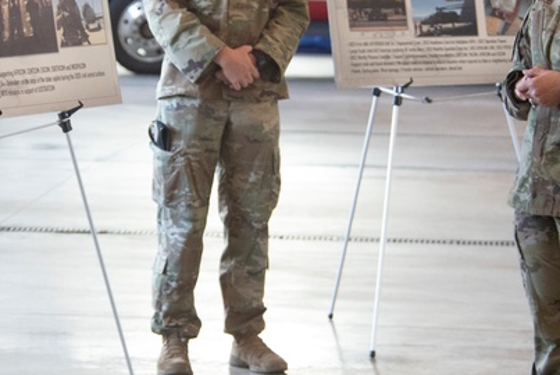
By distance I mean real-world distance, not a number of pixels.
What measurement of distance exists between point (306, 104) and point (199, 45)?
8.24 metres

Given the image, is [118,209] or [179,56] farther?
[118,209]

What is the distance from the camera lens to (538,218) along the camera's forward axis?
412 centimetres

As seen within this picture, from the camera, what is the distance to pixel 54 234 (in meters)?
8.16

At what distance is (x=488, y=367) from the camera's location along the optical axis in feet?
19.4

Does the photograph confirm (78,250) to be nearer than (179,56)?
No

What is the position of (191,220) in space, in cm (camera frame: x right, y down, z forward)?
(-30, 11, 555)

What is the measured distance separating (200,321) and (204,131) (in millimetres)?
853

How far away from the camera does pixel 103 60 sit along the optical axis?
5.44 metres

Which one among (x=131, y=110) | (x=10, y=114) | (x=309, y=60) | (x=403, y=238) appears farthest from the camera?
(x=309, y=60)

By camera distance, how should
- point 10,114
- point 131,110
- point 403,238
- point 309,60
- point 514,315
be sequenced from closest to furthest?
point 10,114
point 514,315
point 403,238
point 131,110
point 309,60

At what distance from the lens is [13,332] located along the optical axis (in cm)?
621

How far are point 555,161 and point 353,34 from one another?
2.37 metres

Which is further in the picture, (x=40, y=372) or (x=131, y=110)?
(x=131, y=110)

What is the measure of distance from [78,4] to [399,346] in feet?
5.97

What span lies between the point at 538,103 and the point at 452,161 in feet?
22.7

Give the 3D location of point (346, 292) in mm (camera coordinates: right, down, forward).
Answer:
(285, 450, 7101)

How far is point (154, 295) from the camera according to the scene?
566 centimetres

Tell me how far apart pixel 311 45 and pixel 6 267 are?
34.0 feet

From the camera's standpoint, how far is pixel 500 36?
6.56m

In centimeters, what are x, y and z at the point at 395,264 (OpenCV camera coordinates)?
(53, 36, 768)

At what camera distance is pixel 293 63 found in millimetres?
16995

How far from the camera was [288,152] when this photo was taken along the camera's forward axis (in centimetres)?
1106
